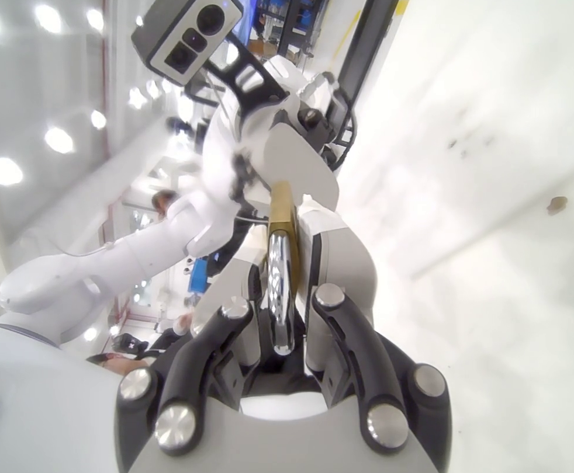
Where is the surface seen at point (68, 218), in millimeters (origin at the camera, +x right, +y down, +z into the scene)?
(-3042, -253, 3853)

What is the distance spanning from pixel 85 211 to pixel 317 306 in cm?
491.6

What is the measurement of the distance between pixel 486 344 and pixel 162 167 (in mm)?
5517

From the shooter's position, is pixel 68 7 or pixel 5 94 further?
pixel 68 7

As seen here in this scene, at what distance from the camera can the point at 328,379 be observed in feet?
0.28

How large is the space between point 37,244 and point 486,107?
4665mm

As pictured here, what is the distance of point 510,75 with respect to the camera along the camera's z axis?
0.23 m

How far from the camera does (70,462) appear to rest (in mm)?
250

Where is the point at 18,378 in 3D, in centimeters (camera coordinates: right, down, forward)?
(-27.5, 14.5, 27.2)

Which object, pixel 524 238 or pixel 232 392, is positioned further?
pixel 524 238

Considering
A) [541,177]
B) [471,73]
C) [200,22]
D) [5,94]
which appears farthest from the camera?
[5,94]

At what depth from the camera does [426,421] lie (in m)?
0.06

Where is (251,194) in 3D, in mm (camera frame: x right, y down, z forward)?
(-26, -30, 204)

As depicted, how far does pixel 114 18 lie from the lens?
3.83 m

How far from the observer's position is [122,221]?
4.81 meters

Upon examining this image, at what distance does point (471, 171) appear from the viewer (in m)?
0.26

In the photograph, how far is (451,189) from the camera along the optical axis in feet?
0.92

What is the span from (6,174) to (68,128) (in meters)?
1.03

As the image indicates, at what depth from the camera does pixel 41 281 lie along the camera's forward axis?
363 mm

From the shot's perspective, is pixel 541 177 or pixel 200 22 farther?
pixel 541 177

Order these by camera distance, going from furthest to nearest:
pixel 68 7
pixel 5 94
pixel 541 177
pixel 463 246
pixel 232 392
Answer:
pixel 68 7
pixel 5 94
pixel 463 246
pixel 541 177
pixel 232 392

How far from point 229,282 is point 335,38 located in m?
4.07
